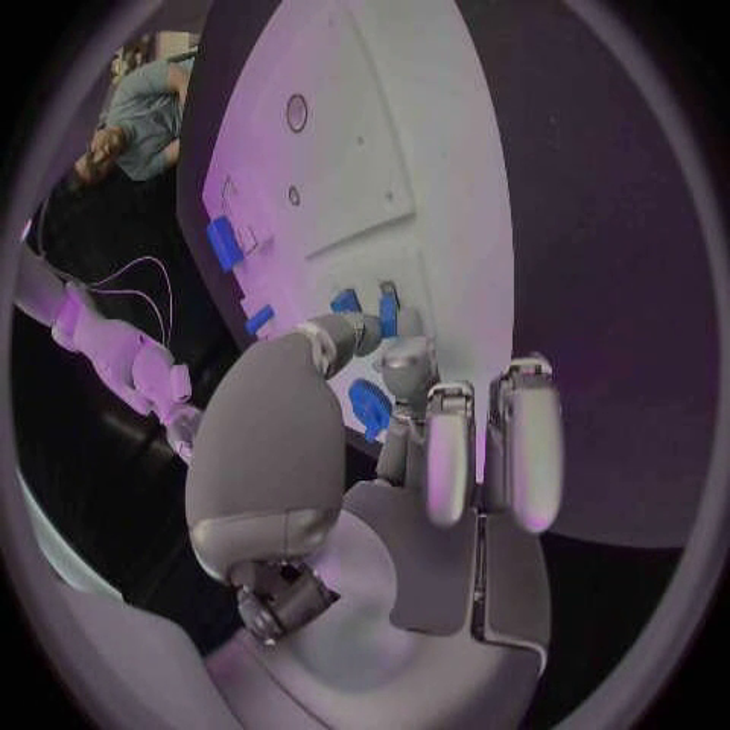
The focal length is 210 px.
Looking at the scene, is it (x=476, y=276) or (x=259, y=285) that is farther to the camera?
(x=259, y=285)

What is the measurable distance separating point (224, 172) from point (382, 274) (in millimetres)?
233

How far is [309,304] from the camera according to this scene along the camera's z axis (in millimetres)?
210

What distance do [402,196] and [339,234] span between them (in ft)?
0.171

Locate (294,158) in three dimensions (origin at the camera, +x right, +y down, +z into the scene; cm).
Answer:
(-5.2, -11.8, 11.5)

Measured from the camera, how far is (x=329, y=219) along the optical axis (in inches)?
5.12

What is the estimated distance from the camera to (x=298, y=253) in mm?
178

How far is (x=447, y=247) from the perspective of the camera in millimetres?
103

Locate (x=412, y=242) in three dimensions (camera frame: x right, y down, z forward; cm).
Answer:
(2.7, -5.8, 11.4)

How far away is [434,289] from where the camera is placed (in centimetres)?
12.2

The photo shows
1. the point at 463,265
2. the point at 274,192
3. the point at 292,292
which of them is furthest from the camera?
the point at 292,292

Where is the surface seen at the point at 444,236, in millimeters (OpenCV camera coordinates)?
(43, -56, 101)

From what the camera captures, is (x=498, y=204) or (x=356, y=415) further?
(x=356, y=415)

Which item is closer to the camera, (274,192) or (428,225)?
(428,225)

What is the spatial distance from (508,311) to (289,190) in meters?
0.167

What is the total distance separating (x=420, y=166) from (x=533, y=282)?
7.5 centimetres

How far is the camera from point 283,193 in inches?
5.46

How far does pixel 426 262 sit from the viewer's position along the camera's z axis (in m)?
0.115

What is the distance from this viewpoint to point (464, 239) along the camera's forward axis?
0.311 feet

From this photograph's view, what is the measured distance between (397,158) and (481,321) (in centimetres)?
8.8

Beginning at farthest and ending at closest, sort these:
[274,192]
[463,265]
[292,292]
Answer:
[292,292], [274,192], [463,265]

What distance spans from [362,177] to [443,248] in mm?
56

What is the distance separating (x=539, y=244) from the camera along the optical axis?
72mm
